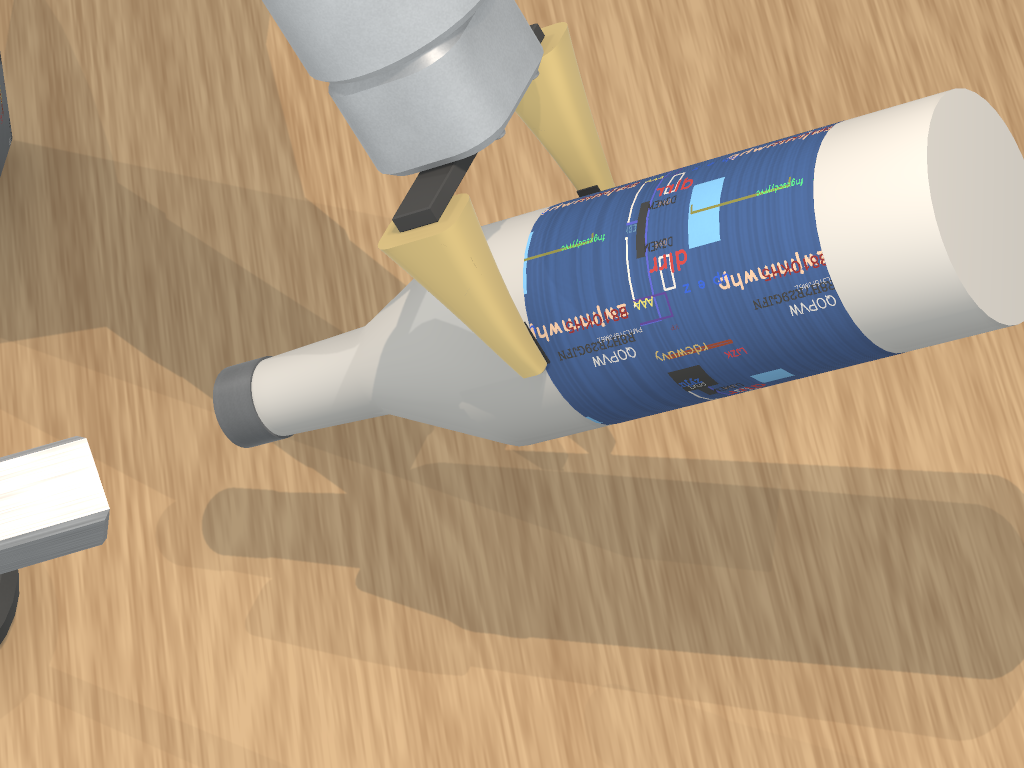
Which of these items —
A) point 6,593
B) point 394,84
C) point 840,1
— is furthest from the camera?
point 840,1

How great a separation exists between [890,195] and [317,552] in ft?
1.129

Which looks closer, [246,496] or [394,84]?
[394,84]

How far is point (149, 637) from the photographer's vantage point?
1.306 meters

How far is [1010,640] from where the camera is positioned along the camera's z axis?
4.288 ft

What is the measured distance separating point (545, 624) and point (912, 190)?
30.5 cm

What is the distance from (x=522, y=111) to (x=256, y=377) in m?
0.141

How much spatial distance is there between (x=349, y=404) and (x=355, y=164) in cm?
27.0

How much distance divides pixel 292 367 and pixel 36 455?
11.51 inches

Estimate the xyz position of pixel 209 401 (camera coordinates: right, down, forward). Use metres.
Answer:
(-0.119, 0.007, 1.382)

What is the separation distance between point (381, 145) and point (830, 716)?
302 millimetres

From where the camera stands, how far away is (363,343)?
1206 mm

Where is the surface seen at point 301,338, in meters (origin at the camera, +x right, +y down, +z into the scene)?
(-0.084, -0.018, 1.404)

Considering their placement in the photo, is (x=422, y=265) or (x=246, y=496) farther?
(x=246, y=496)

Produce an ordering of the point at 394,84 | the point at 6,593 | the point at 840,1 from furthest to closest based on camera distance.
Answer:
the point at 840,1 → the point at 6,593 → the point at 394,84

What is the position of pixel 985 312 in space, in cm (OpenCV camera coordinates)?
(14.5, -2.2, 107.8)

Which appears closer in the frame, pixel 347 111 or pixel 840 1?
pixel 347 111

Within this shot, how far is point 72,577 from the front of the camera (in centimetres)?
132.4

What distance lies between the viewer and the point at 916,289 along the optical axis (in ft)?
3.528

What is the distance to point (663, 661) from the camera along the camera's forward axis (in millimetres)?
1300

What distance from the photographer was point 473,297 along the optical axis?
1.112m

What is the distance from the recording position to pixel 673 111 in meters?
1.490

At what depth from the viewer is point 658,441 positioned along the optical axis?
137.0cm
